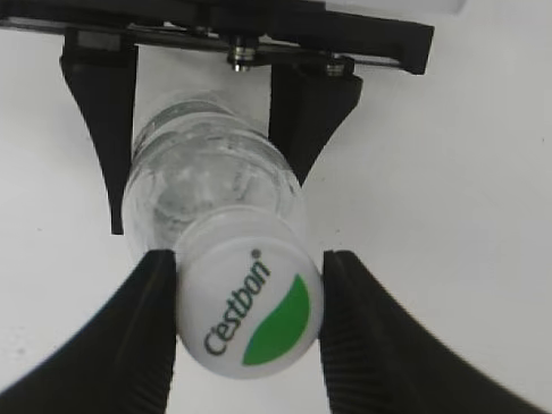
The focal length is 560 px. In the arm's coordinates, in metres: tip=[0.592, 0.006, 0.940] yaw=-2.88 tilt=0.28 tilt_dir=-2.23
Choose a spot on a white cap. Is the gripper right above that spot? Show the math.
White cap: at (249, 285)
Where the gripper would land: (250, 295)
Gap right in the image ~ -0.002 m
Gap up in the image ~ 0.007 m
Image right, in the arm's axes = (cos(yaw), sin(yaw)) = (cos(-2.88), sin(-2.88)) = (-0.966, -0.259)
Image up, in the arm's axes = (-sin(yaw), cos(yaw)) = (0.259, -0.966)
Move = gap right * image right + gap up * image up = -0.002 * (-0.966, -0.259) + 0.007 * (0.259, -0.966) = (0.004, -0.006) m
New position = tip + move = (0.592, 0.006) + (0.004, -0.006) = (0.596, 0.000) m
Distance to move = sqrt(0.004**2 + (-0.006)**2) = 0.007 m
Lined up (within 0.02 m)? 0.007 < 0.02, so yes
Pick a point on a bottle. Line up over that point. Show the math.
Bottle: at (211, 194)
Where the gripper would land: (250, 295)
Gap right in the image ~ -0.002 m
Gap up in the image ~ 0.012 m
Image right, in the arm's axes = (cos(yaw), sin(yaw)) = (cos(-2.88), sin(-2.88)) = (-0.966, -0.259)
Image up, in the arm's axes = (-sin(yaw), cos(yaw)) = (0.259, -0.966)
Move = gap right * image right + gap up * image up = -0.002 * (-0.966, -0.259) + 0.012 * (0.259, -0.966) = (0.005, -0.011) m
New position = tip + move = (0.592, 0.006) + (0.005, -0.011) = (0.597, -0.005) m
Distance to move = sqrt(0.005**2 + (-0.011)**2) = 0.012 m
Lined up already (within 0.02 m)? 0.012 < 0.02, so yes
